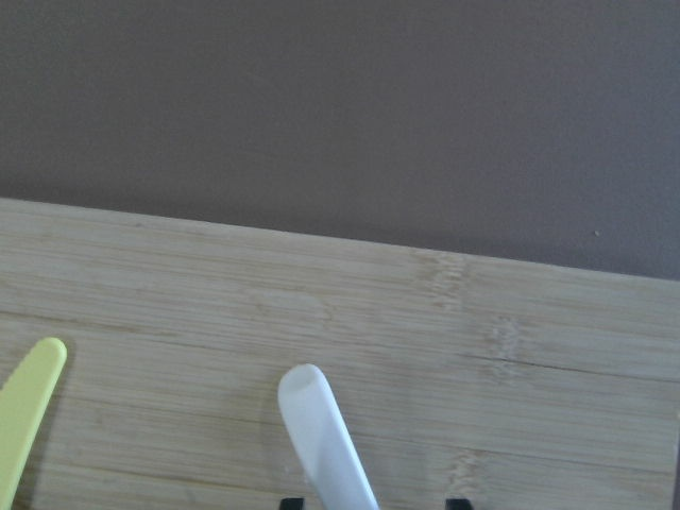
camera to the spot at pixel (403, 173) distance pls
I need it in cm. 18.0cm
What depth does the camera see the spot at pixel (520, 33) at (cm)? 18.2cm
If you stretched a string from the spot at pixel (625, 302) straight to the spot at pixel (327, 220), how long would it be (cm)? 10.5cm
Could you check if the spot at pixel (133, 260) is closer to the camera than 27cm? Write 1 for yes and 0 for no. 1
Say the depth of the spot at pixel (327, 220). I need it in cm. 18.0cm
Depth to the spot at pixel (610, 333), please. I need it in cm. 16.5cm
